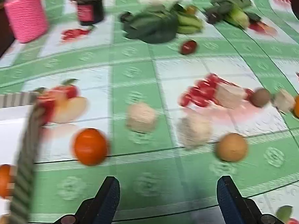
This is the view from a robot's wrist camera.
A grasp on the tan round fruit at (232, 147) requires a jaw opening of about 0.031 metres.
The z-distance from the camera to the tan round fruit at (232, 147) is 0.165 metres.
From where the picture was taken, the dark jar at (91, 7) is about 0.320 metres away.
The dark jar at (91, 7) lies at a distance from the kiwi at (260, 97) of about 0.337 metres.
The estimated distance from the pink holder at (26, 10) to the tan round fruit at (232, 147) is 0.414 metres.
